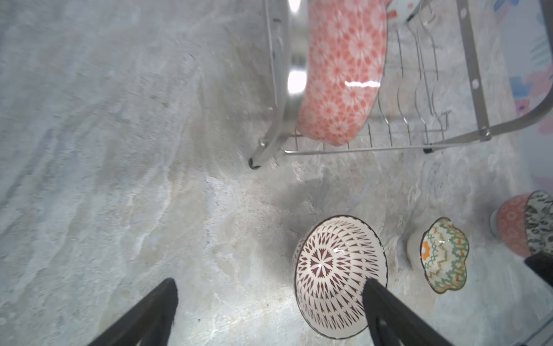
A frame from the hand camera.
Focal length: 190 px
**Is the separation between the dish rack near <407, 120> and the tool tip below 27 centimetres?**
no

